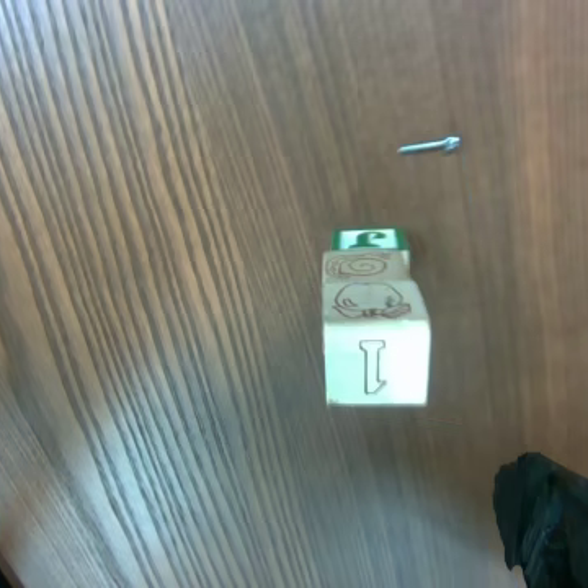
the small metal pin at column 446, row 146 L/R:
right
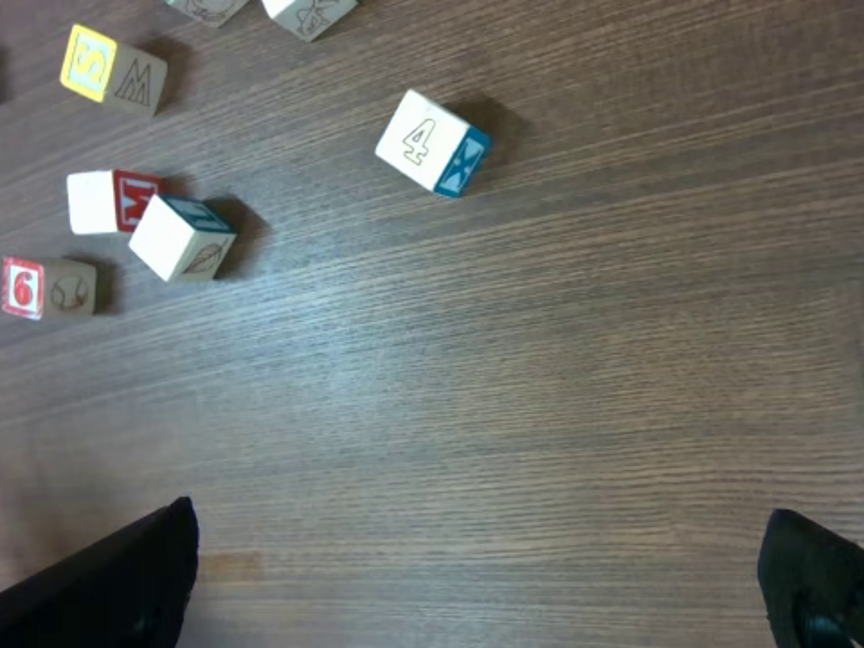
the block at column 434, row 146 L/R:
left
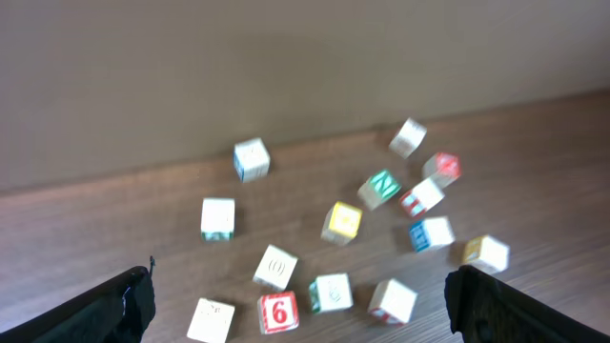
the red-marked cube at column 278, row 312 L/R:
left
